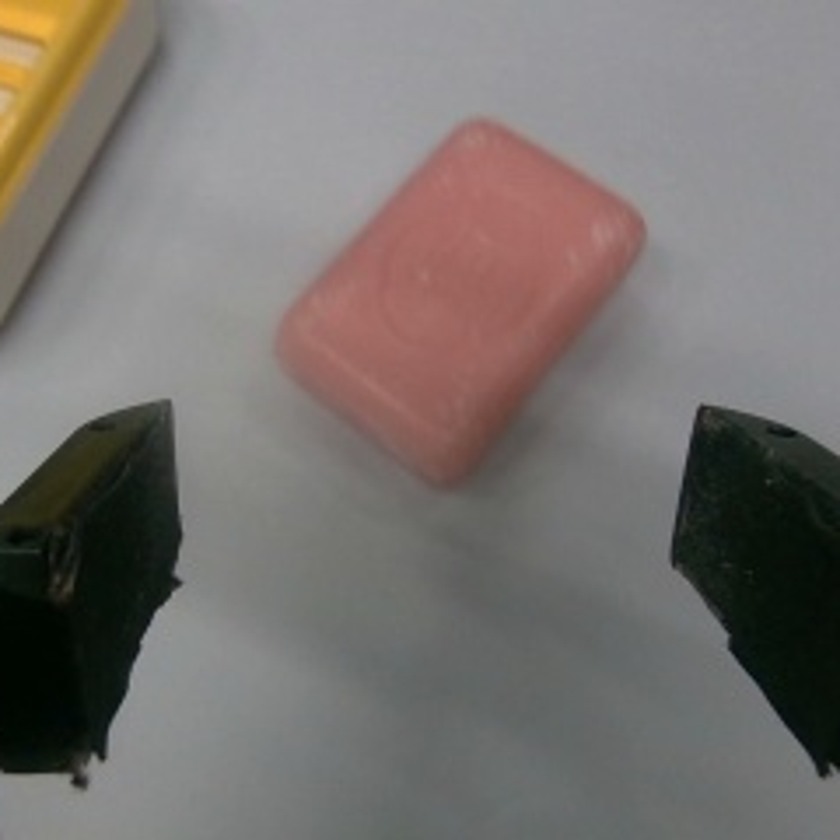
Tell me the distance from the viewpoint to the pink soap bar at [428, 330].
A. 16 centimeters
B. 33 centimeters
A
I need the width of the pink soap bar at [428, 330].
5 centimeters.
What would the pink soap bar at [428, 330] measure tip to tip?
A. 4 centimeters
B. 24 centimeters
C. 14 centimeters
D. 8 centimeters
D
